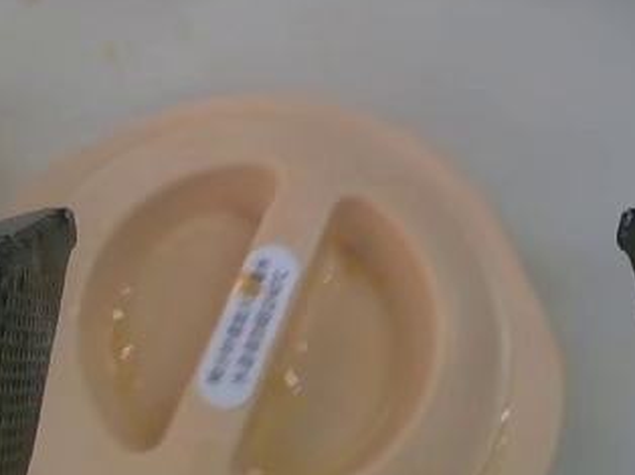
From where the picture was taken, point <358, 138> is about 209 mm away.
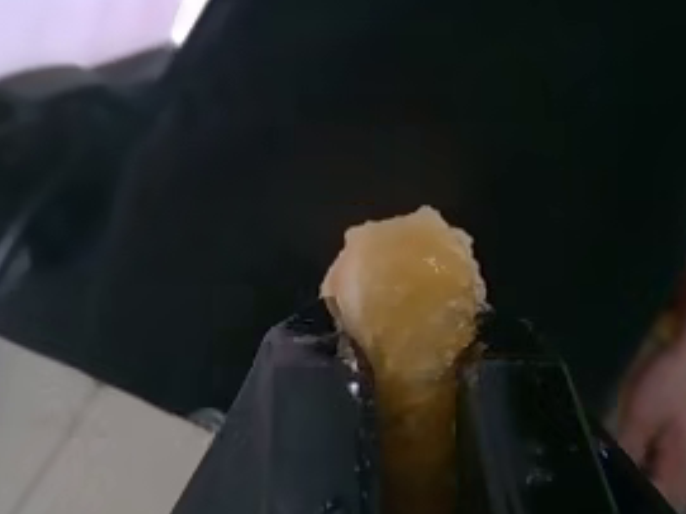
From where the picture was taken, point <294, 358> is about 79 mm away.
